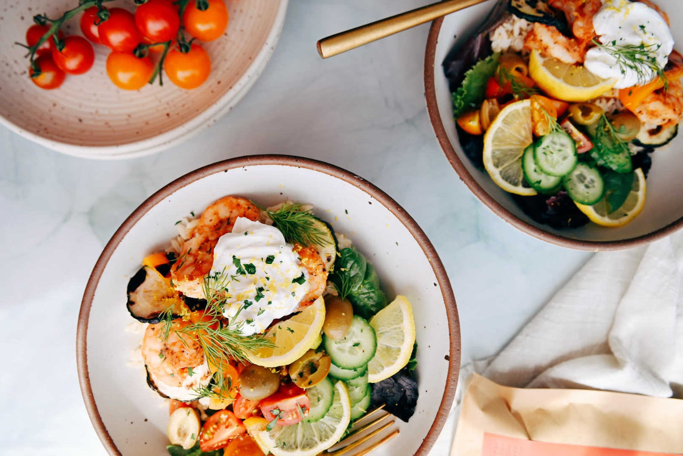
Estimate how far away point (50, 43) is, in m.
0.62
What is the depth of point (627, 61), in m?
0.60
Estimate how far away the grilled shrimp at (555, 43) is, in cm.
60.5
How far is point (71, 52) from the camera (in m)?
0.62
